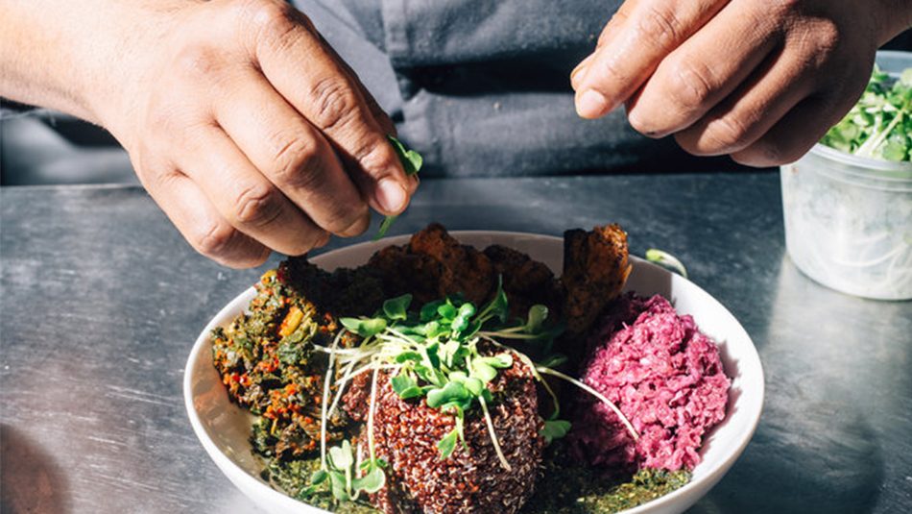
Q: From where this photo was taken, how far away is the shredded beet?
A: 51.5 cm.
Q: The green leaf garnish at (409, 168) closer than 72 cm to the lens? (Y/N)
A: Y.
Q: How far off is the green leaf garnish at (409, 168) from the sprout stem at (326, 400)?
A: 9.4 cm.
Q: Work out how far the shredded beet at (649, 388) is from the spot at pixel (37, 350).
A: 31.2 cm.
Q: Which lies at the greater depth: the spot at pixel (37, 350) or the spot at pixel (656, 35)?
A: The spot at pixel (37, 350).
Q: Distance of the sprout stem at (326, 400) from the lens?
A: 50.8 cm.
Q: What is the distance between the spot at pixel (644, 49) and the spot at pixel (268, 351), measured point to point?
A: 18.4 cm.
